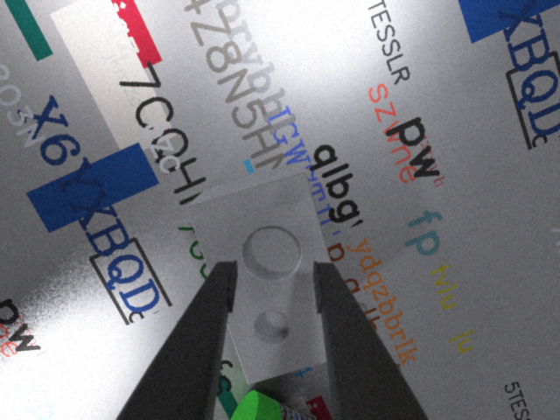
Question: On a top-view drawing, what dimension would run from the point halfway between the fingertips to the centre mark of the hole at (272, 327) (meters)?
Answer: 0.037 meters

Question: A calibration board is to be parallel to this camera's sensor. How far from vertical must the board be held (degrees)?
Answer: 79 deg

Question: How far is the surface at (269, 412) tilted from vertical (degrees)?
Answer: 11 deg

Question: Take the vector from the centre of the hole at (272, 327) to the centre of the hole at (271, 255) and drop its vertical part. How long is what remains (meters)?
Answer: 0.034 meters

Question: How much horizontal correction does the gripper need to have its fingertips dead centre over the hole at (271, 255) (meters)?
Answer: 0.003 meters

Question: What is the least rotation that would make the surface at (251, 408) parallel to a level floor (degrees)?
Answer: 90 deg

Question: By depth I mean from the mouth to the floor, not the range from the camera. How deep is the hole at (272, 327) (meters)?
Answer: 0.006 meters

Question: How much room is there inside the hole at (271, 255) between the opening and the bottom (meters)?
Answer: 0.004 meters

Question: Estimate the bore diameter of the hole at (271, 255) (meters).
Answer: 0.026 meters

